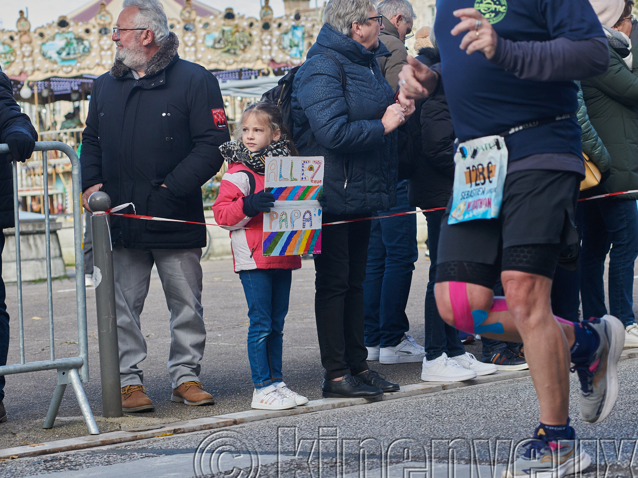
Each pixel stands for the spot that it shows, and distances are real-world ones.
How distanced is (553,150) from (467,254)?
446 millimetres

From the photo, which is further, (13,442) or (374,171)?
(374,171)

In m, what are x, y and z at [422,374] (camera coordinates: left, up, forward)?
(-0.56, -0.73, 5.38)

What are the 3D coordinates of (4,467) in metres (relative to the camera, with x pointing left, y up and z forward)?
(1.20, -0.87, 3.76)

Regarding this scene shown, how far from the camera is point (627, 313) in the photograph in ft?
20.2

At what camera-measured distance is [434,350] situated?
17.6 ft

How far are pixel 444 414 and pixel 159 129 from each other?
1964 mm

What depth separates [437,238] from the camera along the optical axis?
19.7 ft

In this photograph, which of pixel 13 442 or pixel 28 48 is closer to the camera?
pixel 13 442

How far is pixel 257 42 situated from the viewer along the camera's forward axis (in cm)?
2106

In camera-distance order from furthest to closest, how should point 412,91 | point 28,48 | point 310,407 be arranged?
point 28,48 → point 310,407 → point 412,91

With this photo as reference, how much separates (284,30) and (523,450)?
60.9ft

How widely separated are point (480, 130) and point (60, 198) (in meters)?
16.5

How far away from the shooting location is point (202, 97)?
5005 millimetres

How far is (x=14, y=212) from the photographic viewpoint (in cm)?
456

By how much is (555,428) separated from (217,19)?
18.3m

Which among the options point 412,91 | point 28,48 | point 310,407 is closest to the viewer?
point 412,91

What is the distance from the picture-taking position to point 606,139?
605 centimetres

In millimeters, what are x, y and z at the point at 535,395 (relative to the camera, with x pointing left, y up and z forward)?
(-1021, -739, 4704)

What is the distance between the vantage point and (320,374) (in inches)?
223

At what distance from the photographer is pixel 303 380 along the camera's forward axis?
5495 mm

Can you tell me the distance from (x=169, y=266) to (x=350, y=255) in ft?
3.05

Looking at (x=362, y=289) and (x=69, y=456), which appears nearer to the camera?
(x=69, y=456)
